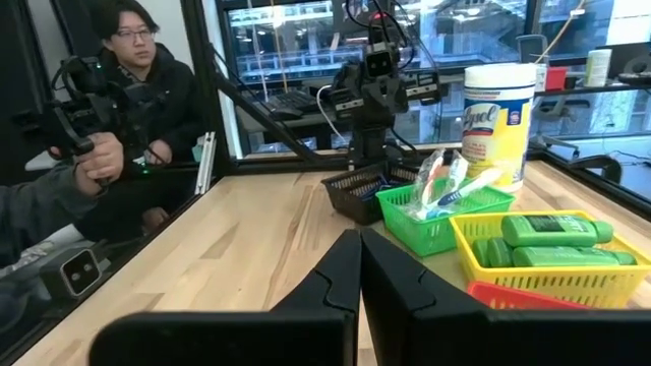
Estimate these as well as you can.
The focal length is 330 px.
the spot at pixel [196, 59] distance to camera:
735 millimetres
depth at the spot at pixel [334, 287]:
65 millimetres
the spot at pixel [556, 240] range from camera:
314 millimetres
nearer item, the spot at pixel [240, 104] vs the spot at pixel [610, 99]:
the spot at pixel [240, 104]
